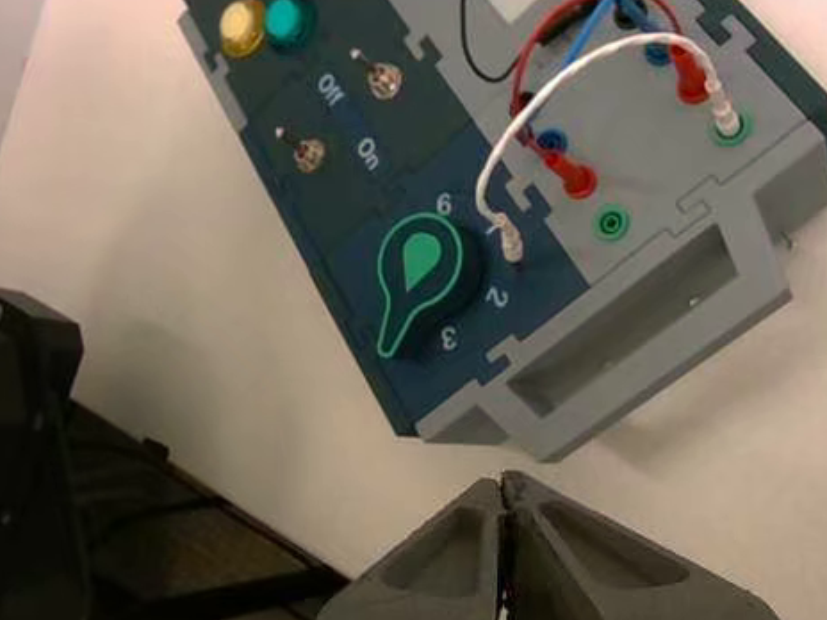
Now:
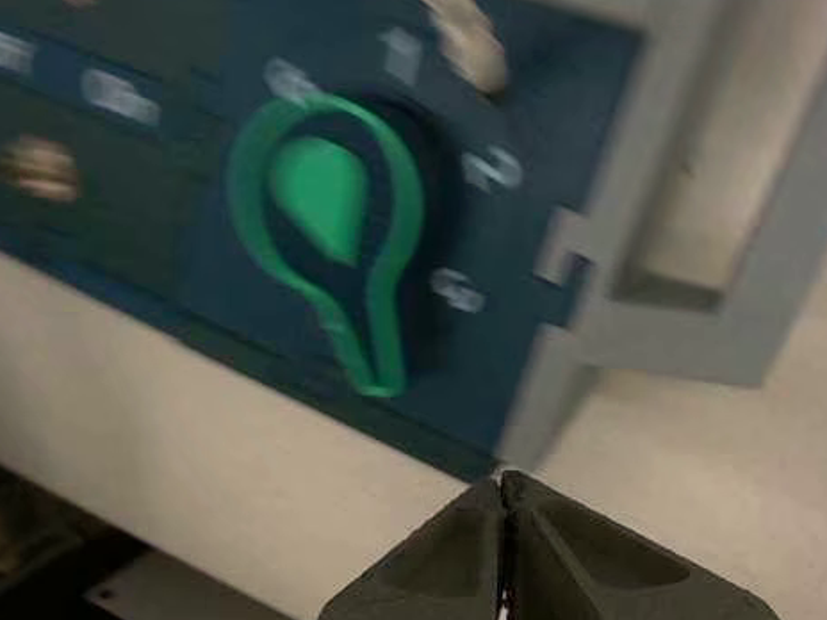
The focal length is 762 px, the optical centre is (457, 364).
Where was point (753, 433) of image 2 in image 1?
[742, 438]
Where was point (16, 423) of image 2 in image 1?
[209, 436]
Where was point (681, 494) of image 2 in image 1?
[692, 485]
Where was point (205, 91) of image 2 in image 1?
[430, 173]
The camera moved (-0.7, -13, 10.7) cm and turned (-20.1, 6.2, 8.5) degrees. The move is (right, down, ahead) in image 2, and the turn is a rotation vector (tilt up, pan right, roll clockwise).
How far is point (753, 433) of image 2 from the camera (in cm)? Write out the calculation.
Match in image 1: (742, 438)
Lens distortion: small
Without the rotation = (742, 438) rotated by (20.1, -6.2, -8.5) degrees = (647, 131)
Shift in y = 131 - 433 = -302 px
Pixels from centre = 131 - 364 = -233 px
Depth = (focal length * move down - pixels from centre * move ahead) / shift = (762 * (-13) - (-233) * 10.7) / (-302) = (-9906 - (-2493.1)) / (-302) = -7412.9 / (-302) = 24.5 cm
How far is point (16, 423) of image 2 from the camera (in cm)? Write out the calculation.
Match in image 1: (209, 436)
Lens distortion: small
Without the rotation = (209, 436) rotated by (20.1, -6.2, -8.5) degrees = (101, 208)
Shift in y = 208 - 423 = -215 px
Pixels from centre = 208 - 364 = -156 px
Depth = (focal length * move down - pixels from centre * move ahead) / shift = (762 * (-13) - (-156) * 10.7) / (-215) = (-9906 - (-1669.2)) / (-215) = -8236.8 / (-215) = 38.3 cm
